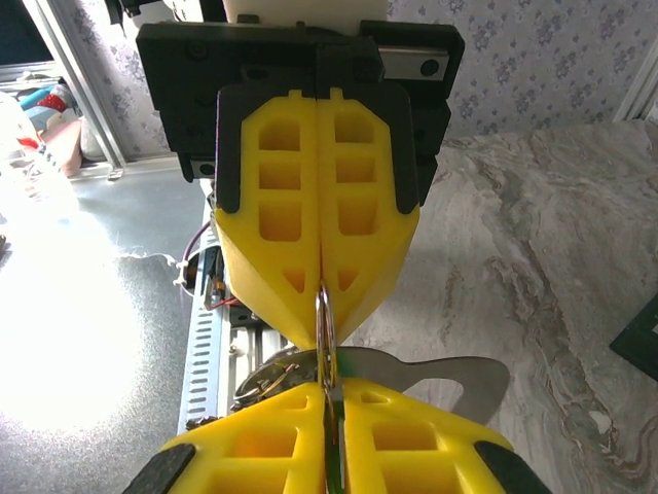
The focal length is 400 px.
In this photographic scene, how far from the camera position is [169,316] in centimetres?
50.2

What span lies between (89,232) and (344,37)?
2.032 feet

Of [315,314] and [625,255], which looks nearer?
[315,314]

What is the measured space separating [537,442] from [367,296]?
387 millimetres

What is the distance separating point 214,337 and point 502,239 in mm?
410

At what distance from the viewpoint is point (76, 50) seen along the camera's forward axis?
1.993 feet

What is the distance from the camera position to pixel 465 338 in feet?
1.521

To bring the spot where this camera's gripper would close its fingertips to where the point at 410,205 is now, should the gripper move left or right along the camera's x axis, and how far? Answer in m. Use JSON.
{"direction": "right", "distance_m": 0.019}

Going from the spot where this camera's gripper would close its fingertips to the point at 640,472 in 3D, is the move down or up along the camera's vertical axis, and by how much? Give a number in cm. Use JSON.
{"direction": "down", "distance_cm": 16.9}

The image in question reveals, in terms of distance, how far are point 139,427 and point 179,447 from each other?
41.7cm

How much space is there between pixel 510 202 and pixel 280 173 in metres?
0.600

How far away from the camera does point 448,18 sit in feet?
2.134

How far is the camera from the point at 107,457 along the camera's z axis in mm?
391

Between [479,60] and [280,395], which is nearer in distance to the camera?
[280,395]

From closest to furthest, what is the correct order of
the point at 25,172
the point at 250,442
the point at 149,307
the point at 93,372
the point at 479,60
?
the point at 250,442
the point at 93,372
the point at 149,307
the point at 25,172
the point at 479,60

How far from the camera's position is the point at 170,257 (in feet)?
1.863

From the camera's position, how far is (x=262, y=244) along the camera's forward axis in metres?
0.093

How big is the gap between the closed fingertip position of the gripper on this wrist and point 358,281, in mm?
28

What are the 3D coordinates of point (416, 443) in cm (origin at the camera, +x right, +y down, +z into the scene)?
(1.6, 3.5, 7.2)

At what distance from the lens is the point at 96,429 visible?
16.13 inches

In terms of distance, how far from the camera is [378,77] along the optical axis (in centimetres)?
11.4

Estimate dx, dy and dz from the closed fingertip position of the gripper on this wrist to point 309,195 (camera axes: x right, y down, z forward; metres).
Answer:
(-0.006, -0.048, 0.005)

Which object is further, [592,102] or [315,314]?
[592,102]

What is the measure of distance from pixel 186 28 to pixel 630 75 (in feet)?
3.115

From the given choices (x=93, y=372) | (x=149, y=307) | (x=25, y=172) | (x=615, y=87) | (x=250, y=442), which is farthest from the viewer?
(x=615, y=87)

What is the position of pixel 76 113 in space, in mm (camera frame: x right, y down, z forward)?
(-537, -283, 841)

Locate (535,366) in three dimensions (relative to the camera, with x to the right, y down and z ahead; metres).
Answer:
(0.224, 0.130, 0.436)
